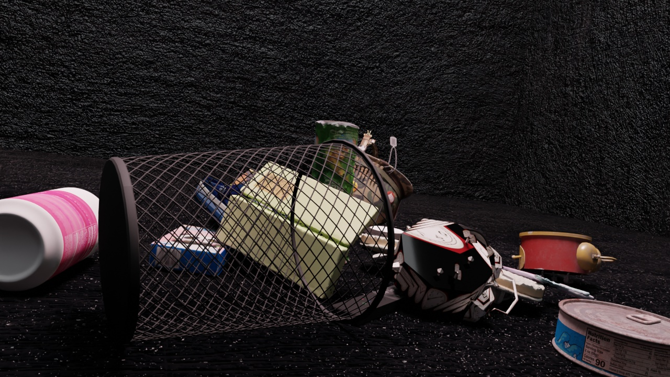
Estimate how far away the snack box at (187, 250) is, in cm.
66.4
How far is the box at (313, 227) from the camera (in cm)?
61.2
